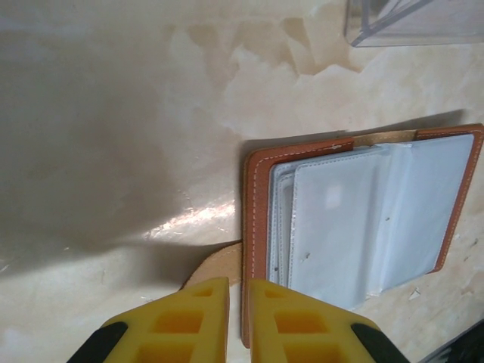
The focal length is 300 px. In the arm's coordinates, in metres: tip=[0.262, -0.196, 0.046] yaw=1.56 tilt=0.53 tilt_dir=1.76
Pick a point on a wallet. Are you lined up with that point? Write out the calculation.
Wallet: at (352, 217)
Spot straight below the gripper: (198, 243)
Error right in the image ≈ 0.076 m
Error up in the image ≈ -0.001 m
Image right, in the arm's axes = (cos(yaw), sin(yaw)) = (cos(1.56), sin(1.56)) = (0.011, 1.000)
Image up, in the arm's axes = (-sin(yaw), cos(yaw)) = (-1.000, 0.011)
Move = error right * image right + error up * image up = 0.076 * (0.011, 1.000) + (-0.001) * (-1.000, 0.011) = (0.002, 0.076) m
Goal = tip + move = (0.262, -0.196) + (0.002, 0.076) = (0.264, -0.120) m
Length of the move = sqrt(0.002^2 + 0.076^2) = 0.076 m
Lined up (within 0.02 m)? 0.076 >= 0.02, so no
